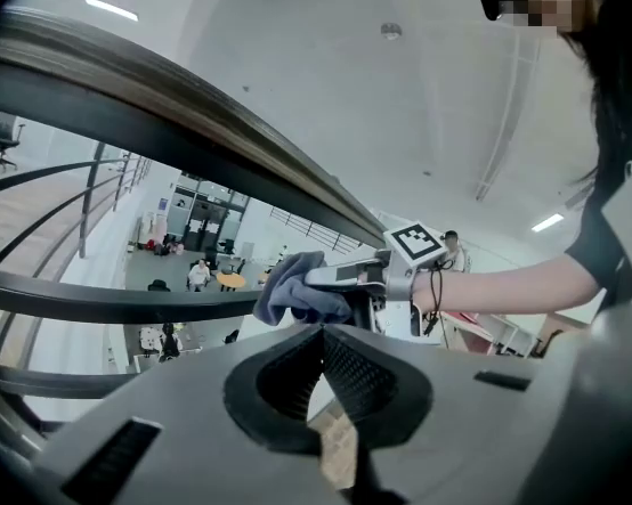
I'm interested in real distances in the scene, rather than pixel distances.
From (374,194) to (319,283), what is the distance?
22.218 ft

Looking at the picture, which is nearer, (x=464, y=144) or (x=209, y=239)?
(x=464, y=144)

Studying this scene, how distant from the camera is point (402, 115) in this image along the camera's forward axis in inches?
110.86

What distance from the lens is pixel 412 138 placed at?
332.6 cm

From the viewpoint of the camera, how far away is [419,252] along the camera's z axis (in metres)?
0.20

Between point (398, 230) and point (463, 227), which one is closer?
point (398, 230)

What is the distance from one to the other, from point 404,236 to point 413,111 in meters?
4.13

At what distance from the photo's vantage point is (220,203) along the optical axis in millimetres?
7897

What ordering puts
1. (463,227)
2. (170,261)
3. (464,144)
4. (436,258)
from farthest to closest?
(170,261), (463,227), (464,144), (436,258)

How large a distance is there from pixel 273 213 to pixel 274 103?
647.4cm

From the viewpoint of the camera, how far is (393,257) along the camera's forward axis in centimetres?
21.0

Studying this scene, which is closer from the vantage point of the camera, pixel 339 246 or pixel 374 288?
pixel 374 288

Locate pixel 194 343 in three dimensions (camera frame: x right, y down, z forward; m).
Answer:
(-2.440, 1.880, 2.902)

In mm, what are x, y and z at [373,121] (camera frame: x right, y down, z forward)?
(1382, -3147, 3341)

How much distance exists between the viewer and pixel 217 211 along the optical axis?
25.988 ft

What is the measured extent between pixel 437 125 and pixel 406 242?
170.38 inches

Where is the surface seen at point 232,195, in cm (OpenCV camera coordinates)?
(-439.5, -291.8, 818.6)

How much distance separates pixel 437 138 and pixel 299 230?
22.294ft

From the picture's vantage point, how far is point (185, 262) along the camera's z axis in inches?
256.58

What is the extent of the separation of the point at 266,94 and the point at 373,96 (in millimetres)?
2634

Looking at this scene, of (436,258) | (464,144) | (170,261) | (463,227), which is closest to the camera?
(436,258)

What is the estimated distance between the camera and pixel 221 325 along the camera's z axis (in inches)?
183.12

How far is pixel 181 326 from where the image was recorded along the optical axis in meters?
3.05
